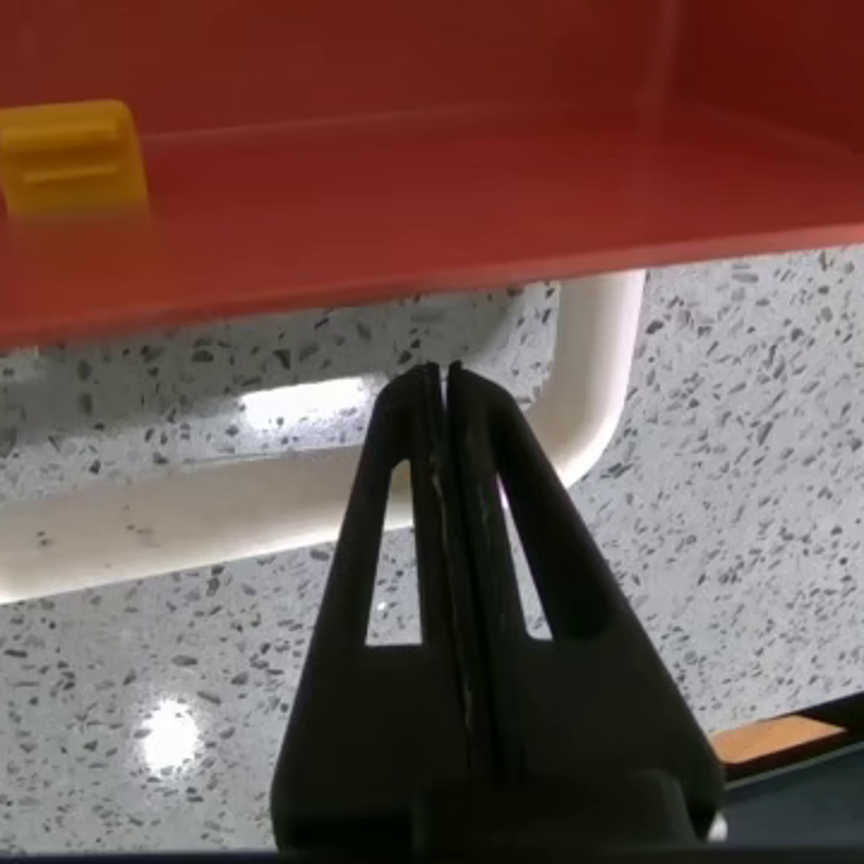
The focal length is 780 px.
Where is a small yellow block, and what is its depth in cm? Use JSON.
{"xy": [66, 154], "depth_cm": 8.5}
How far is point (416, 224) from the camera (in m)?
0.08
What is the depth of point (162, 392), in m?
0.14
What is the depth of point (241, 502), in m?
0.12
